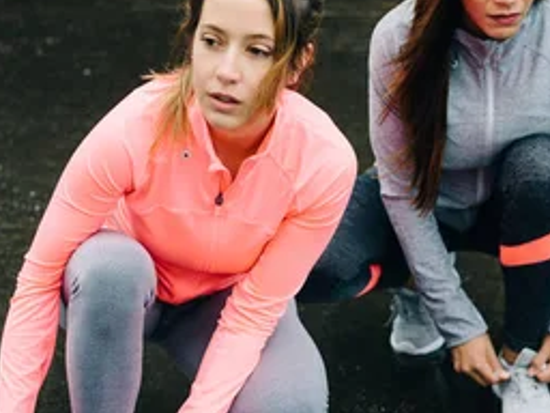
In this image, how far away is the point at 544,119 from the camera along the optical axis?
326 cm

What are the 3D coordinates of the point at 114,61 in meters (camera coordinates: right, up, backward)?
(-0.50, 0.45, -5.29)

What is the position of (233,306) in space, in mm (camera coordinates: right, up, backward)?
(-73, -176, -2949)

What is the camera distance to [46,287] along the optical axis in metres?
2.85

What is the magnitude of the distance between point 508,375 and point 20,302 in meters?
1.05

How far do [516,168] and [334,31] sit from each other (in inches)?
95.0

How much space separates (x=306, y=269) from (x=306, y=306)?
0.98 metres

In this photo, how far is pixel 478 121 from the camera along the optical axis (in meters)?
3.25

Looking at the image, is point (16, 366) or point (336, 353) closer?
point (16, 366)

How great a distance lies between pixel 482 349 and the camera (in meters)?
3.31

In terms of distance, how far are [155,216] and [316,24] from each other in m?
0.44

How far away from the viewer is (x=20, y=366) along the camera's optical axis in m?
2.82

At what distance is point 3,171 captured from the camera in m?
4.52

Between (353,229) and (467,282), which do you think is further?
(467,282)

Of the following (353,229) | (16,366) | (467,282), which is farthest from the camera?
(467,282)

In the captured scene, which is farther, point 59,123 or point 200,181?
point 59,123

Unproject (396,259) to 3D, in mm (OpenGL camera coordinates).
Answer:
(251, -109, -3454)

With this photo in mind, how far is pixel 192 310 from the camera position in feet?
10.2

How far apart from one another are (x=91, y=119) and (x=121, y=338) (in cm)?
212

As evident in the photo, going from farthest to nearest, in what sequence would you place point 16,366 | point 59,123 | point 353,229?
point 59,123 → point 353,229 → point 16,366

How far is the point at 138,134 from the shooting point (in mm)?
2809

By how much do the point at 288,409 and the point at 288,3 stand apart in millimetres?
737

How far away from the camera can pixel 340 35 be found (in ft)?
18.1
